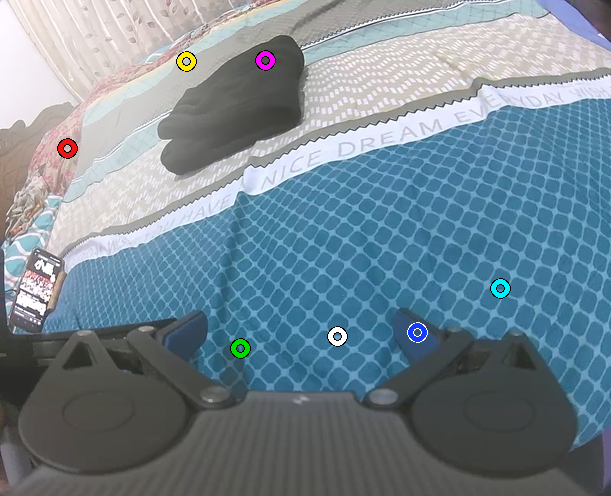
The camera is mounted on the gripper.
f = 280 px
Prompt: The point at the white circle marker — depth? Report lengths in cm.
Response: 13.3 cm

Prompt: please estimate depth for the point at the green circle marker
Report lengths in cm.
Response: 14.8 cm

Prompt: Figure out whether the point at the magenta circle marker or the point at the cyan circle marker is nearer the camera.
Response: The point at the cyan circle marker

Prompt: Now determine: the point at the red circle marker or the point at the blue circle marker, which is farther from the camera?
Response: The point at the red circle marker

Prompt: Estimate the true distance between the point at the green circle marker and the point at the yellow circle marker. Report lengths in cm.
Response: 77.5 cm

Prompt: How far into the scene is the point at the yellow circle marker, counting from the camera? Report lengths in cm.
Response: 61.2 cm

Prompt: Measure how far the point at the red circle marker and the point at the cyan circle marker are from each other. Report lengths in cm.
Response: 111.5 cm

